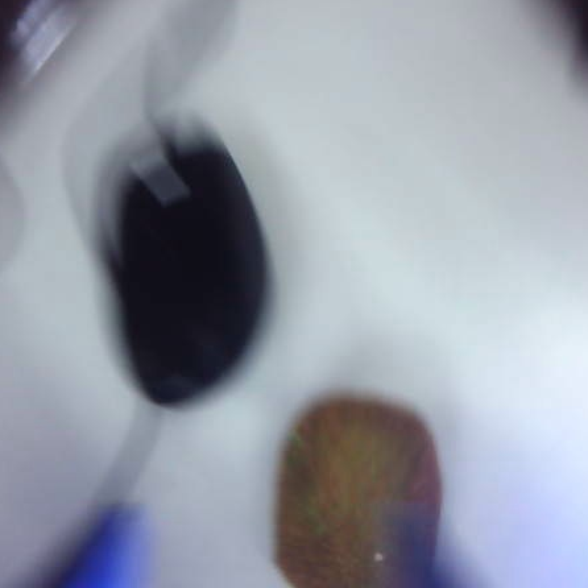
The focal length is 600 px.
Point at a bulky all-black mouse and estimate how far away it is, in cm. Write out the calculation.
Position in the image: (186, 259)
Opposite edges: (113, 277), (264, 253)
Span in pixels = sqrt((264 - 113)**2 + (277 - 253)**2) = 153 px
Real span ~ 5.8 cm
Distance = focal length * real span / span in pixels = 600 * 5.8 / 153 = 22.7 cm
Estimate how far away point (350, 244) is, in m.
0.250
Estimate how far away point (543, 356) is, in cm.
23.3
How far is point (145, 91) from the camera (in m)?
0.272
